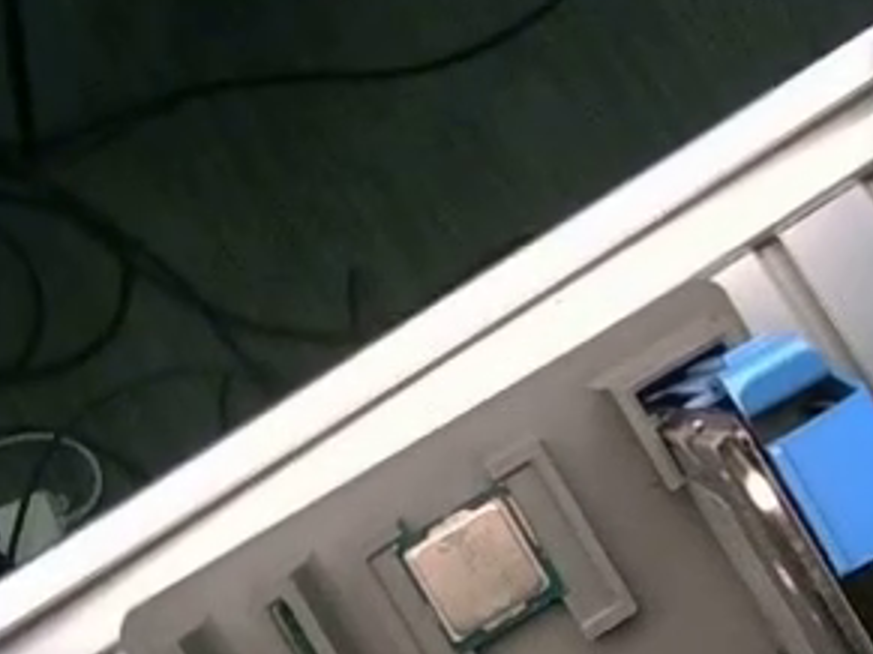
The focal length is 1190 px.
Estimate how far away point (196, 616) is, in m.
0.347
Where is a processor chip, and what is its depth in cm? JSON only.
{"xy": [478, 568], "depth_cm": 33.9}
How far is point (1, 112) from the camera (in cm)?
114.7
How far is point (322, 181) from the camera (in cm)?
115.0
